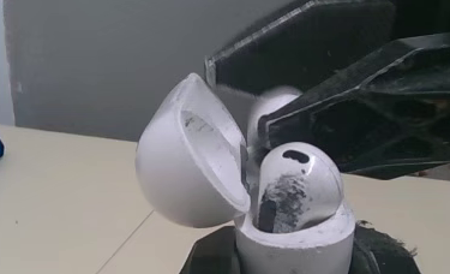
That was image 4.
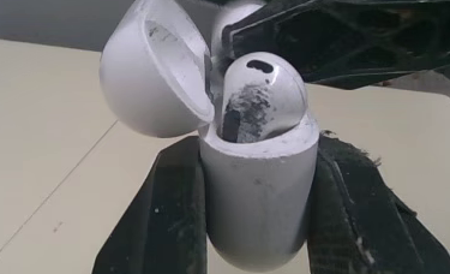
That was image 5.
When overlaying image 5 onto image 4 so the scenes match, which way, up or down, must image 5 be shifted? down
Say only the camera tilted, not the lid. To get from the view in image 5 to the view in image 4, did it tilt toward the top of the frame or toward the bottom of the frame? toward the top of the frame
